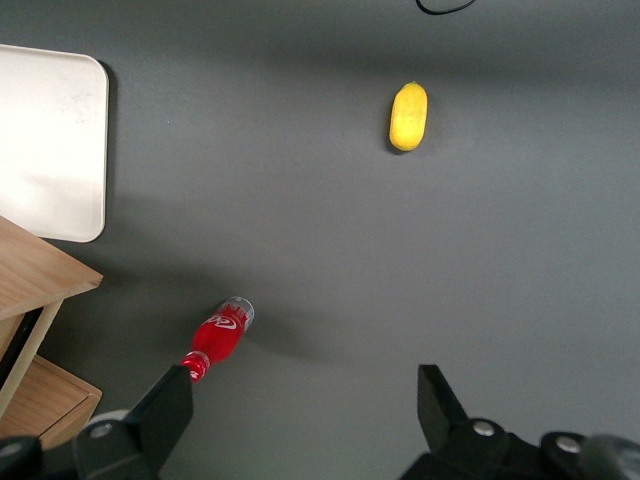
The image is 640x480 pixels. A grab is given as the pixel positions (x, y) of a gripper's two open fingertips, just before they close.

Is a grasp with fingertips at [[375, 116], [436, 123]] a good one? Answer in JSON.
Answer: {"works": true}

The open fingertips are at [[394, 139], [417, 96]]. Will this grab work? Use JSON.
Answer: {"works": false, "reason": "too_narrow"}

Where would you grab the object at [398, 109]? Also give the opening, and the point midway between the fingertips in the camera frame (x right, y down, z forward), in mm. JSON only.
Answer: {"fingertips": [[382, 116], [429, 120]], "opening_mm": 64, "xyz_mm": [111, -167, 526]}

